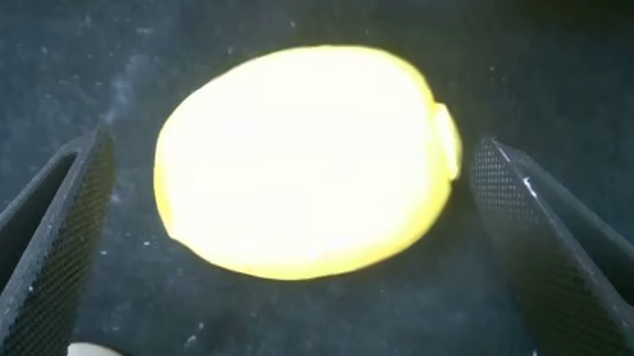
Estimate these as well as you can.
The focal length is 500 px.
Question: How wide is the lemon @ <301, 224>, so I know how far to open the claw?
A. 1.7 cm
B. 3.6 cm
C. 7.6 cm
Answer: C.

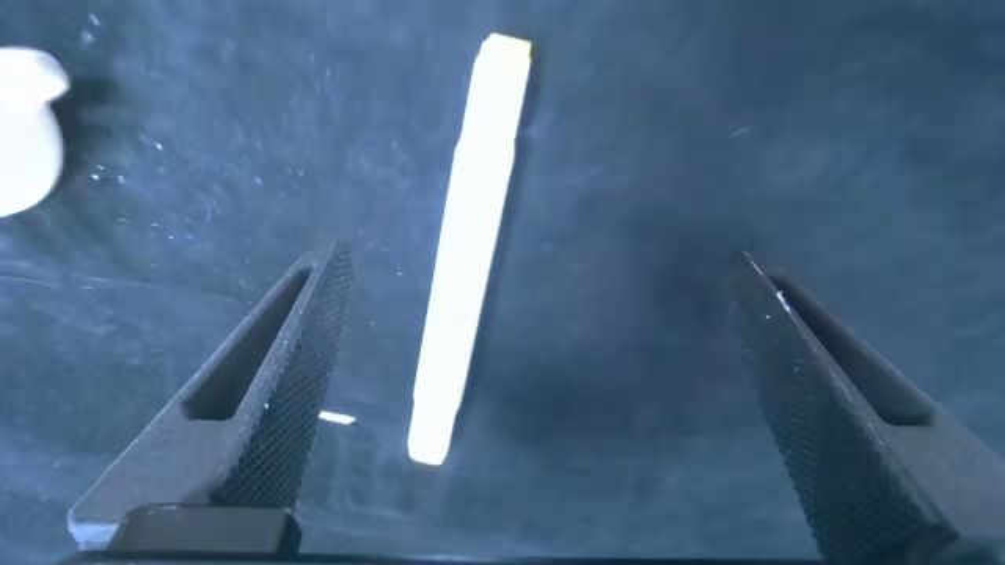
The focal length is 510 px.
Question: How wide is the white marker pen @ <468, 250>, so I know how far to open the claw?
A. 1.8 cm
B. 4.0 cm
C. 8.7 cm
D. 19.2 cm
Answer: A.

